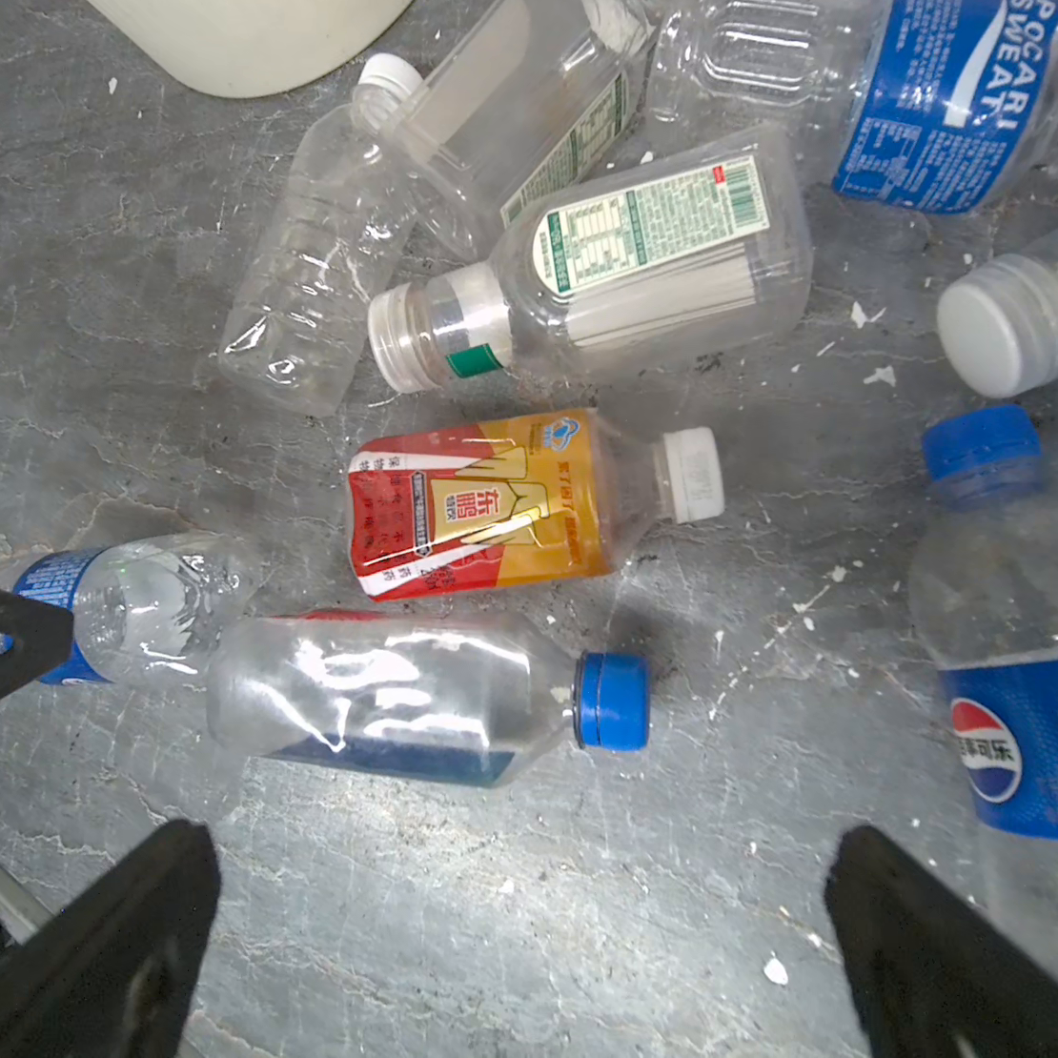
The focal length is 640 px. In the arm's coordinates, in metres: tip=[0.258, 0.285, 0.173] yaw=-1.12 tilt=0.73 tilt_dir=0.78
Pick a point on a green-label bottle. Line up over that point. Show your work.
Green-label bottle: at (598, 278)
Going straight down, the gripper lands at: (618, 732)
Offset right in the picture ≈ 0.001 m
Offset up in the picture ≈ 0.140 m
Picture right, in the arm's axes = (cos(yaw), sin(yaw)) = (cos(-1.12), sin(-1.12)) = (0.436, -0.900)
Picture up, in the arm's axes = (-sin(yaw), cos(yaw)) = (0.900, 0.436)
Move = offset right × picture right + offset up × picture up = 0.001 × (0.436, -0.900) + 0.140 × (0.900, 0.436) = (0.126, 0.060) m
Target = tip + move = (0.258, 0.285) + (0.126, 0.060) = (0.384, 0.345) m
Length of the move = √(0.126² + 0.060²) = 0.140 m
Lined up before the move (within 0.02 m)? 0.140 ≥ 0.02, so no
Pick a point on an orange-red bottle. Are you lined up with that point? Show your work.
Orange-red bottle: at (478, 507)
Going straight down, the gripper lands at: (618, 732)
Offset right in the picture ≈ -0.042 m
Offset up in the picture ≈ 0.068 m
Picture right, in the arm's axes = (cos(yaw), sin(yaw)) = (cos(-1.12), sin(-1.12)) = (0.436, -0.900)
Picture up, in the arm's axes = (-sin(yaw), cos(yaw)) = (0.900, 0.436)
Move = offset right × picture right + offset up × picture up = -0.042 × (0.436, -0.900) + 0.068 × (0.900, 0.436) = (0.043, 0.067) m
Target = tip + move = (0.258, 0.285) + (0.043, 0.067) = (0.301, 0.352) m
Length of the move = √(0.043² + 0.067²) = 0.080 m
Lined up (within 0.02 m)? 0.080 ≥ 0.02, so no
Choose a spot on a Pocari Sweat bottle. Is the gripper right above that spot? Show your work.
Pocari Sweat bottle: at (936, 92)
Going straight down, the gripper lands at: (618, 732)
Offset right in the picture ≈ 0.108 m
Offset up in the picture ≈ 0.182 m
Picture right, in the arm's axes = (cos(yaw), sin(yaw)) = (cos(-1.12), sin(-1.12)) = (0.436, -0.900)
Picture up, in the arm's axes = (-sin(yaw), cos(yaw)) = (0.900, 0.436)
Move = offset right × picture right + offset up × picture up = 0.108 × (0.436, -0.900) + 0.182 × (0.900, 0.436) = (0.211, -0.018) m
Target = tip + move = (0.258, 0.285) + (0.211, -0.018) = (0.469, 0.267) m
Length of the move = √(0.211² + (-0.018)²) = 0.212 m
Lined up (within 0.02 m)? 0.212 ≥ 0.02, so no
